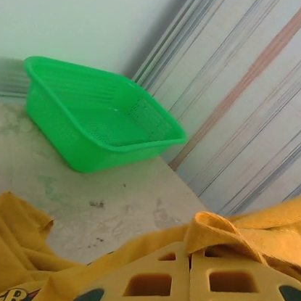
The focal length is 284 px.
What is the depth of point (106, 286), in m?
0.07
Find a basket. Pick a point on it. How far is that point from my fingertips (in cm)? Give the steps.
Where the fingertips would meet: at (188, 253), depth ≈ 9.4 cm
Basket: at (95, 119), depth ≈ 69.8 cm
Forward = object depth - fingertip depth = 69.8 - 9.4 = 60.4 cm
Right of the fingertips ≈ -22.6 cm
Down from the fingertips ≈ -10.9 cm
Total distance = √(forward² + right² + down²) = √(60.4² + (-22.6)² + (-10.9)²) = 65.4 cm
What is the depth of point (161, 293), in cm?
7.2
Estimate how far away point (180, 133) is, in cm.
76.4
